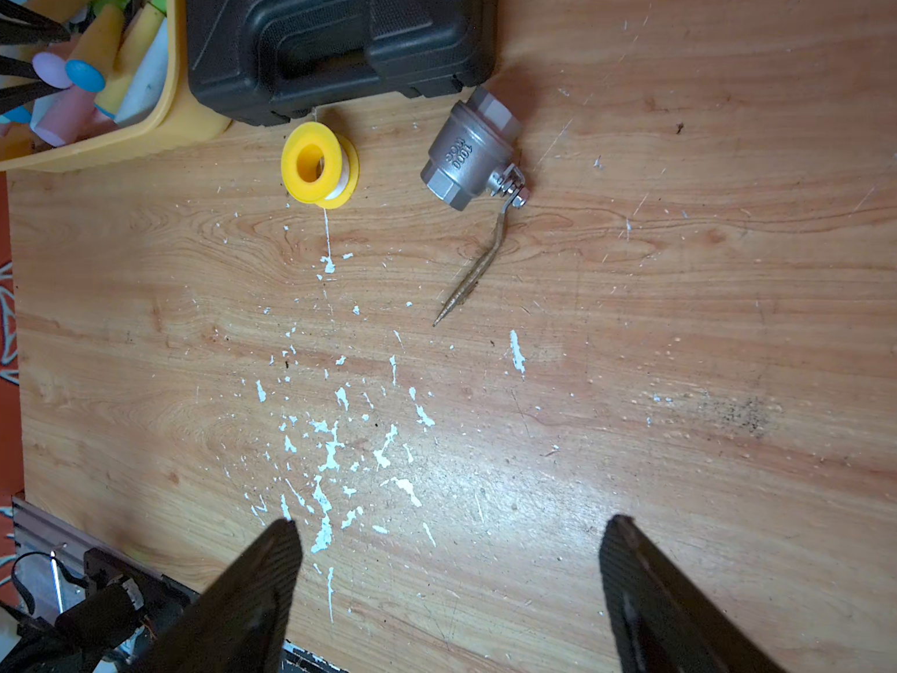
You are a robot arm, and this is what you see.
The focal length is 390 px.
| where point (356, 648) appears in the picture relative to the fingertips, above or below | Below |
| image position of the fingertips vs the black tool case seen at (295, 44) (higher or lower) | Lower |
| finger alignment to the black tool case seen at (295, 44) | Left: 11.8 centimetres, up: 12.8 centimetres |
